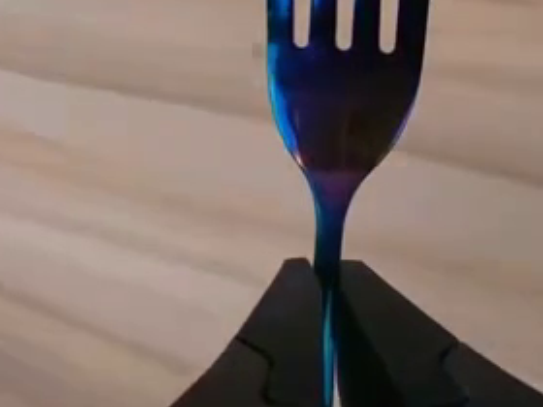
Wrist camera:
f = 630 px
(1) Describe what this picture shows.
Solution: A shiny blue and purple fork is held between black gripper fingers in front of a pale wood-grain surface.
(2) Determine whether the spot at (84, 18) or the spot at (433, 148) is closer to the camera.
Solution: spot at (433, 148)
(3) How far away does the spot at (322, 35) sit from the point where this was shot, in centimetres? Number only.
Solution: 9.8
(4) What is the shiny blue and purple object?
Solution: A fork
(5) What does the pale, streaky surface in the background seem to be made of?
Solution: It seems to be made of wood.
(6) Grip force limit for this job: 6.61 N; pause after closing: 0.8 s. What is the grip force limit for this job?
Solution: 6.61 N
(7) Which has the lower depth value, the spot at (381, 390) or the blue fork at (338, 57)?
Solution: spot at (381, 390)
